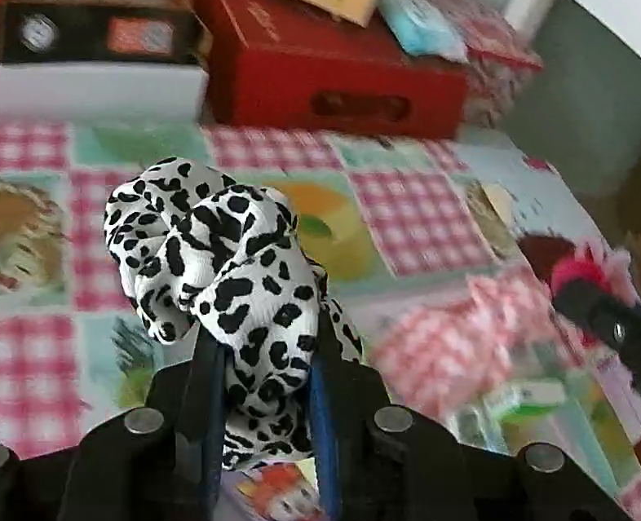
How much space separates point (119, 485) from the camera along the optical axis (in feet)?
0.204

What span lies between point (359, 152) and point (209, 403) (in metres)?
0.426

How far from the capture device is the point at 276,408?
10.5 cm

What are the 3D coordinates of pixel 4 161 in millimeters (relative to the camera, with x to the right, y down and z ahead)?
(-242, -72, 324)

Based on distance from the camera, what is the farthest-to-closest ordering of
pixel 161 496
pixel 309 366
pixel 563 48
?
1. pixel 563 48
2. pixel 309 366
3. pixel 161 496

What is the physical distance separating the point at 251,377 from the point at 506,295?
295 mm

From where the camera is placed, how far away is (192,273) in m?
0.111

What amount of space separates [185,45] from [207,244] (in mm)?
378

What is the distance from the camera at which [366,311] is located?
0.363m

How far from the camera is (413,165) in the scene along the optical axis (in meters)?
0.508

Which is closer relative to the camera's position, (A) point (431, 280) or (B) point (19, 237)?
(B) point (19, 237)

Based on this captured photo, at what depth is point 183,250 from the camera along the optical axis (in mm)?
112

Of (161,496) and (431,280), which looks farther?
(431,280)

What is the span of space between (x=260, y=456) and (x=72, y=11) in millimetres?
396

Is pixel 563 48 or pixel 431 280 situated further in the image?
pixel 563 48

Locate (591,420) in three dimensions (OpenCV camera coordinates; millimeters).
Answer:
(239, 144, 377)

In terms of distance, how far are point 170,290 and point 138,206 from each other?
0.031m

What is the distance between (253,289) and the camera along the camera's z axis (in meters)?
0.105

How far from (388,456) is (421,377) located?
0.902 feet

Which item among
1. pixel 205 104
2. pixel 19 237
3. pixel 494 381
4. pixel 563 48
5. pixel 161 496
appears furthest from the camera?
pixel 563 48

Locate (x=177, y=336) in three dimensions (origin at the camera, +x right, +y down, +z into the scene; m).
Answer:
(-0.034, 0.019, 0.117)

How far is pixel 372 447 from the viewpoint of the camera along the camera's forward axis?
0.259 feet

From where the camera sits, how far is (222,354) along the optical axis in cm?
9.9
